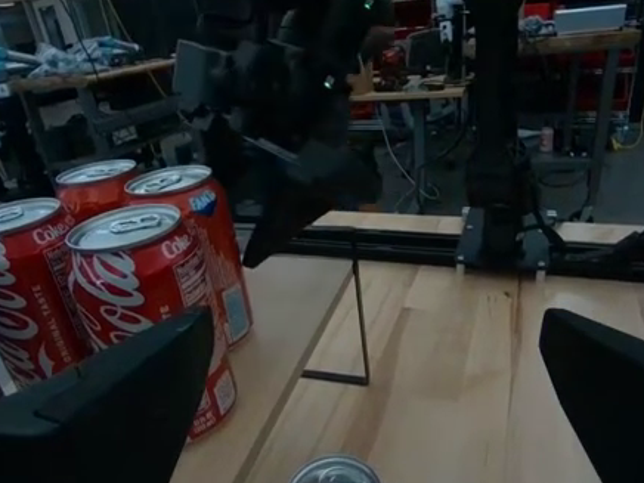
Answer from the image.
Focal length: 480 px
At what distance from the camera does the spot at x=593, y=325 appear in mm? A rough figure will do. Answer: Approximately 92 mm.
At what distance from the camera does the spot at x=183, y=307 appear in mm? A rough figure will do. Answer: Approximately 237 mm.
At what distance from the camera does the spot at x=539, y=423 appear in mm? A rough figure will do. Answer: Approximately 426 mm.
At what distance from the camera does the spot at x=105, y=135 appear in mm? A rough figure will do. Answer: Approximately 3771 mm.
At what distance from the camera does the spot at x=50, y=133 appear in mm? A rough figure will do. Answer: Approximately 3727 mm.
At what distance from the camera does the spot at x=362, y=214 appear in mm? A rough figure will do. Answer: Approximately 912 mm.
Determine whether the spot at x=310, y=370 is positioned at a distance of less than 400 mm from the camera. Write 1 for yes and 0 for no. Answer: 0
